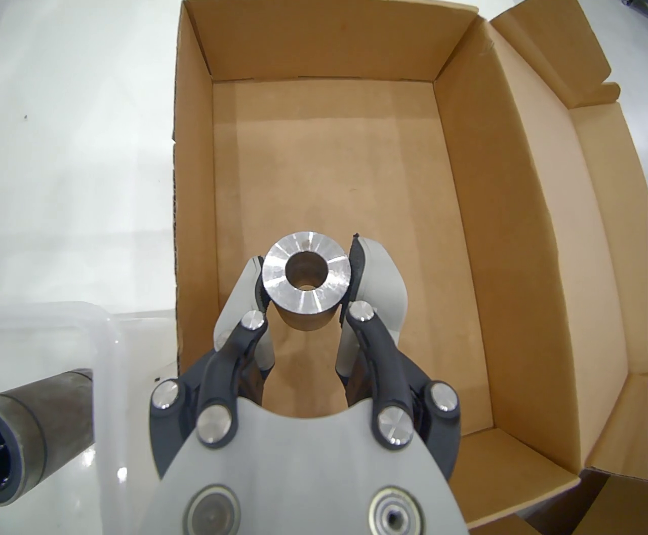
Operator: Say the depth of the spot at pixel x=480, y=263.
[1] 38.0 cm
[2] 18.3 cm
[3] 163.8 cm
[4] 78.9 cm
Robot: 2
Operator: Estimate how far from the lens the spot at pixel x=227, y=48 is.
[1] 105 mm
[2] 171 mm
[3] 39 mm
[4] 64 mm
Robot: 2
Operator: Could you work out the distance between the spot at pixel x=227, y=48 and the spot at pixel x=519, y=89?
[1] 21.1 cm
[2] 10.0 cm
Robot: 1
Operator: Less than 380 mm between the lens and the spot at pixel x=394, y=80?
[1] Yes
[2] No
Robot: 1
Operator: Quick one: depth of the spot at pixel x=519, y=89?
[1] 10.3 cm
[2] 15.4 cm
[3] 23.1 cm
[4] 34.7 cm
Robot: 2
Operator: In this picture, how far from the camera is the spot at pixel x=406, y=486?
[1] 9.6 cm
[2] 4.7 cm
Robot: 2
